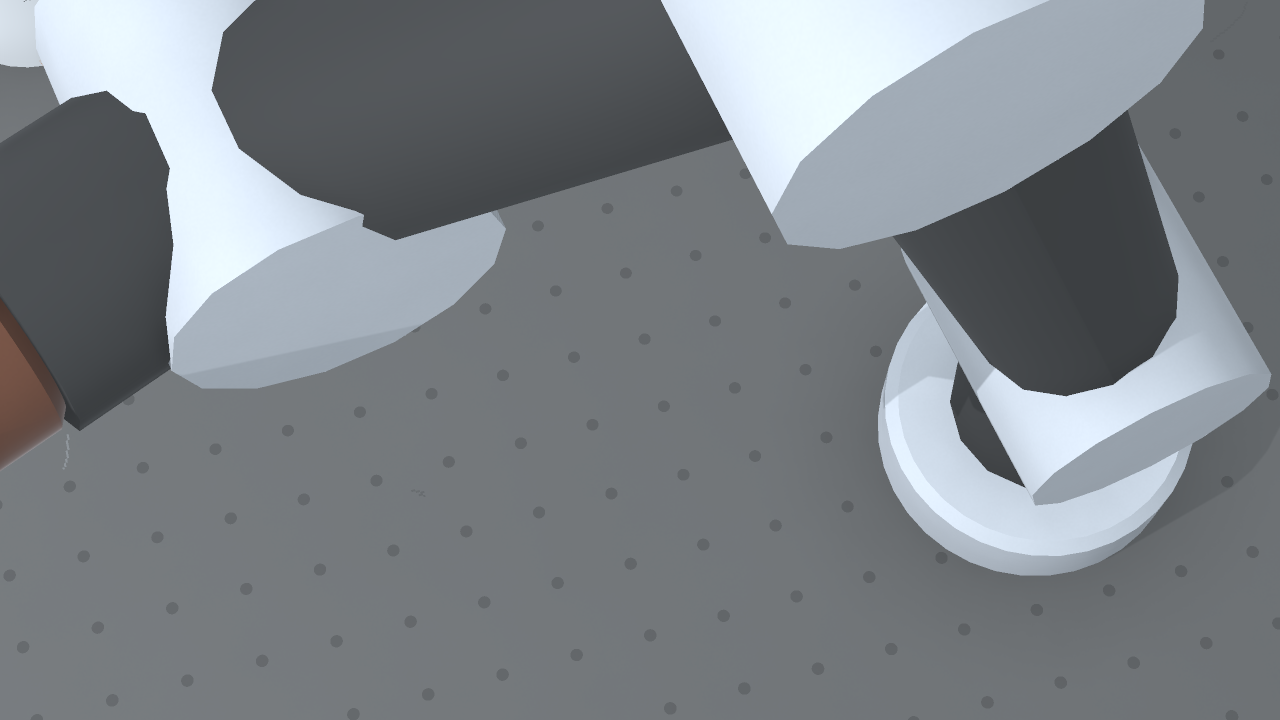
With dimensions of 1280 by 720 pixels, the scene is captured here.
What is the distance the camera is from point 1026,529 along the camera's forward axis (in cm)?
76.9

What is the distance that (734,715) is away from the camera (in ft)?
2.579

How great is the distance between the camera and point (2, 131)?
85.6 centimetres

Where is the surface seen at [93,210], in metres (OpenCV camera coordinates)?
(-0.111, -0.030, 0.487)

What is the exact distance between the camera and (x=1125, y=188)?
52.7 centimetres

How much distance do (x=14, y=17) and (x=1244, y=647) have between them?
1.530 ft

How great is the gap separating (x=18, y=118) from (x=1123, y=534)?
413mm

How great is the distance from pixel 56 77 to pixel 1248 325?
45.8cm

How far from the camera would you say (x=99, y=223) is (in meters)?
0.486

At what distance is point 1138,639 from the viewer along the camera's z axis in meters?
0.793

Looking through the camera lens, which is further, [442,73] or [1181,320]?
[1181,320]

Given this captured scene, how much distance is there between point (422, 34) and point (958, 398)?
36.5cm

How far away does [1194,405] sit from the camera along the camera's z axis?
0.674 metres

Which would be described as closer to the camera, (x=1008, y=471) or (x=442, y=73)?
(x=442, y=73)

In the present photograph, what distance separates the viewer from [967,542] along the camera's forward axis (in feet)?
2.559

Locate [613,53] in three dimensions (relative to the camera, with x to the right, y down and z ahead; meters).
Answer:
(-0.005, -0.052, 0.408)

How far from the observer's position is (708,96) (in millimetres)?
406

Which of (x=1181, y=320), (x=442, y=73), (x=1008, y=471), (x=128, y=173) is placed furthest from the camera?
(x=1008, y=471)

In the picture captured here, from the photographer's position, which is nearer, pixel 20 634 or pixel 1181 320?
pixel 1181 320

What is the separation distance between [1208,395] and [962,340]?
7.2 cm

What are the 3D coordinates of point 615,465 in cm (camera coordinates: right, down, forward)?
(-0.8, 3.6, 81.4)

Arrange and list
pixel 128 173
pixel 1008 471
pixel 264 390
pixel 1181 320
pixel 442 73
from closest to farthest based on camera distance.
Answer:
pixel 442 73, pixel 128 173, pixel 1181 320, pixel 1008 471, pixel 264 390

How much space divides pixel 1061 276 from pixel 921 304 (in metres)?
0.295
